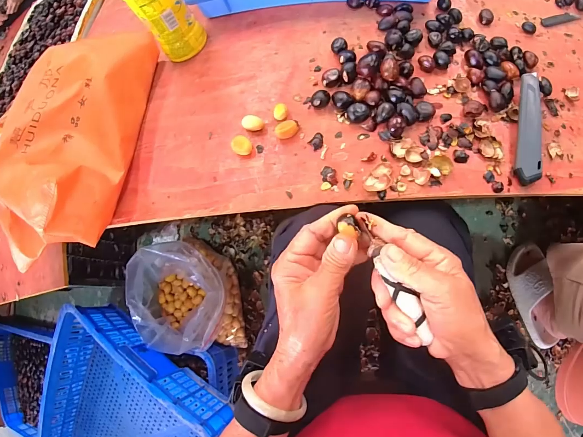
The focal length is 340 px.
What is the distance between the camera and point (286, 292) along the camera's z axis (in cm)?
27.0

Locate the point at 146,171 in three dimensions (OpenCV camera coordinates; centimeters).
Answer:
(-19.2, -6.3, 41.1)

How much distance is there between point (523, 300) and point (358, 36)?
63.0 cm

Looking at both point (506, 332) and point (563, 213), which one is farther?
point (563, 213)

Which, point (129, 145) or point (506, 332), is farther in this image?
point (129, 145)

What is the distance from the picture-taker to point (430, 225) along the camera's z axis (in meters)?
0.348

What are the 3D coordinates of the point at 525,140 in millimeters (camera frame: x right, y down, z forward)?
(258, -95, 306)

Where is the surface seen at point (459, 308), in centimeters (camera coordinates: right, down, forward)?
(12.3, 6.7, 22.1)

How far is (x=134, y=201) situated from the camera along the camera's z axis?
405 mm

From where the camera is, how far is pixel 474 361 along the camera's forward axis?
22.5cm

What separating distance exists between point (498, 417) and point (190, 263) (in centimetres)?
51.1

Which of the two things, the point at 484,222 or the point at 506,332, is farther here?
the point at 484,222

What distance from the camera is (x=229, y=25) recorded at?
441mm

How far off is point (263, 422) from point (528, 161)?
38.3 cm

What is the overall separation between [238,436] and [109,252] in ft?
2.050

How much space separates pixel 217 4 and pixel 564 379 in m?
1.046

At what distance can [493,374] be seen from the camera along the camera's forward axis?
0.720ft

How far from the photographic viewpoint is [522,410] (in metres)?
0.213

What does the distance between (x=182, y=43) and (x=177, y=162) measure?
17.2 cm

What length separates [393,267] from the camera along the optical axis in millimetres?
245

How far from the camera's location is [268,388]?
0.268 metres

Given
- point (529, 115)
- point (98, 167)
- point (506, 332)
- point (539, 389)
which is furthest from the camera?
point (539, 389)

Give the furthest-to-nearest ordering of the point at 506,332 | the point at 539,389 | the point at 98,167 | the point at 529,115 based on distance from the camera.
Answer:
the point at 539,389
the point at 98,167
the point at 529,115
the point at 506,332
